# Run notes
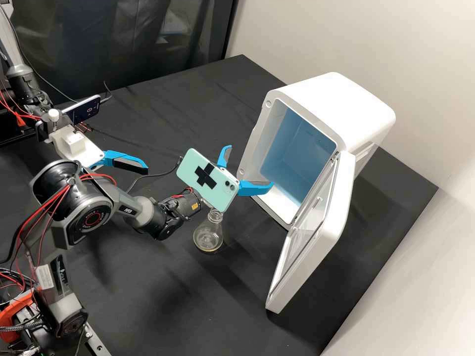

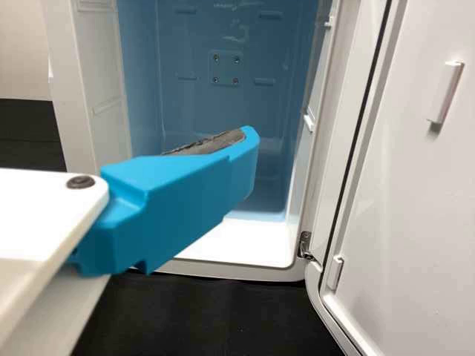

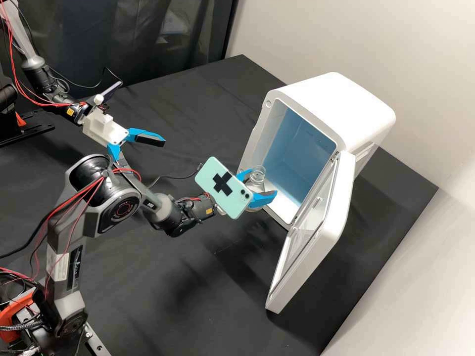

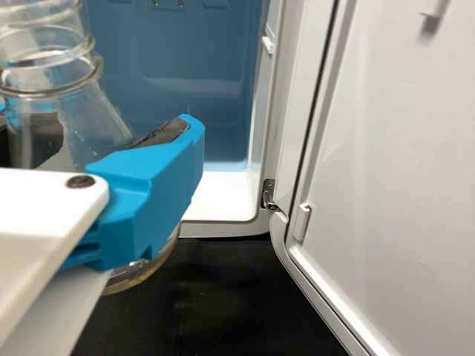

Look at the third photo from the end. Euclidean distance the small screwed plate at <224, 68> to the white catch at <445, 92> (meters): 0.324
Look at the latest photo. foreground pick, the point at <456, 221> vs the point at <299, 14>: point at <456, 221>
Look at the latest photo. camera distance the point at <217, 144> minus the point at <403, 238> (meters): 0.255
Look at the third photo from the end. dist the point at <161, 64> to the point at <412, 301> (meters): 0.411
